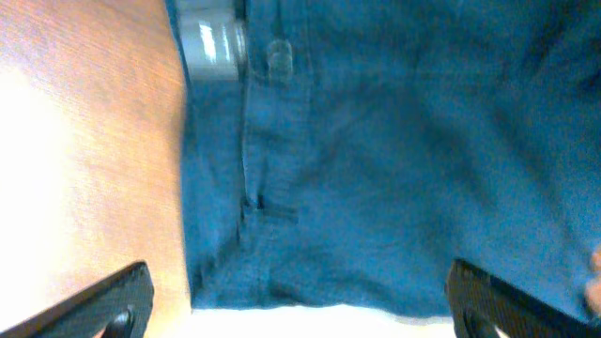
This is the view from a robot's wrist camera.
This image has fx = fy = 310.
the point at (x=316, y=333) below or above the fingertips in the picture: below
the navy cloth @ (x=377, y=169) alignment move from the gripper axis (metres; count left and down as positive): (-0.061, 0.036)
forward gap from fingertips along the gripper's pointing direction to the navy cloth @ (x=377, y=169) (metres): 0.151
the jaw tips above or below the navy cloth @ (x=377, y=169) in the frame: below
